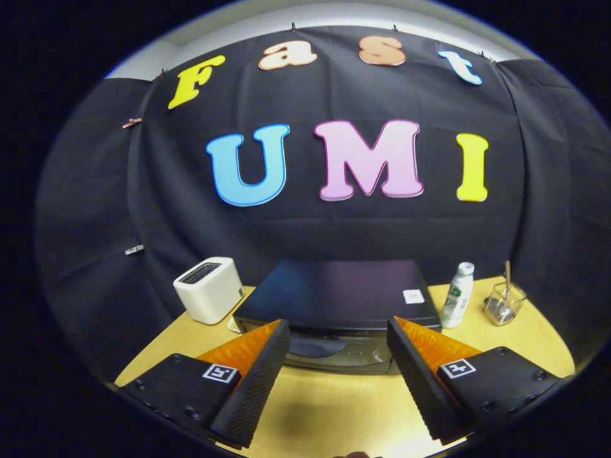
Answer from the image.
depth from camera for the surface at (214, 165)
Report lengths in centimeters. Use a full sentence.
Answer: The surface at (214, 165) is at a depth of 74.0 cm.
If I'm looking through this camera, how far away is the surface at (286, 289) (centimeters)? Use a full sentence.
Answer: The surface at (286, 289) sits 37.5 cm from the camera.
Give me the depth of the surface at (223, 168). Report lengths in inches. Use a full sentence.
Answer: From the viewpoint of this photo, the surface at (223, 168) is 29.1 in away.
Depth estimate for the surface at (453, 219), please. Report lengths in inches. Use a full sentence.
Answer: The surface at (453, 219) sits 27.1 in from the camera.
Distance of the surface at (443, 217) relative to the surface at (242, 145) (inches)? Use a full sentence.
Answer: The surface at (443, 217) lies at a distance from the surface at (242, 145) of about 33.0 in.
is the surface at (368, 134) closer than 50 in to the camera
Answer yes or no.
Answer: Yes
